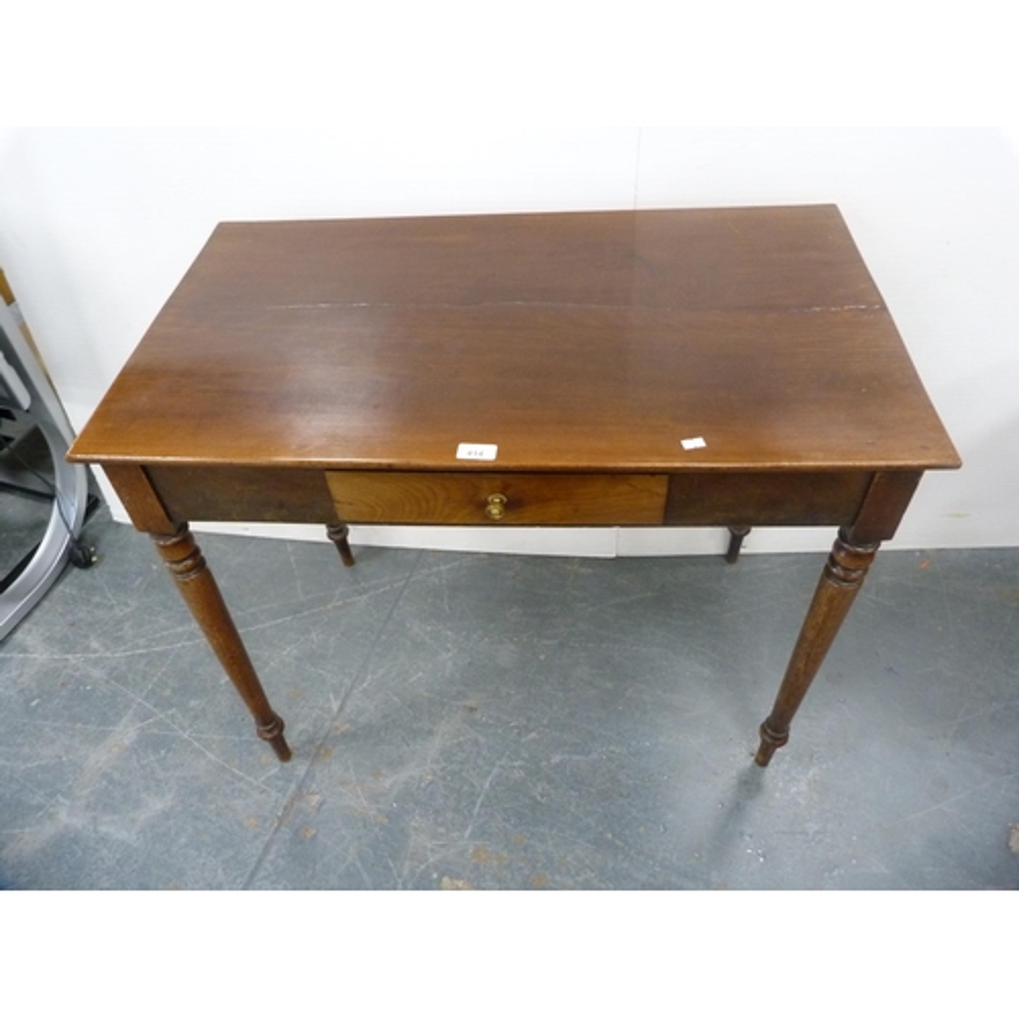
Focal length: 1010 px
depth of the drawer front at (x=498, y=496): 106 centimeters
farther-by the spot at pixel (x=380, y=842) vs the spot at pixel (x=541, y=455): 42 centimeters
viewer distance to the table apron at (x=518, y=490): 105 centimeters
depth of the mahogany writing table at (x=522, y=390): 109 centimeters
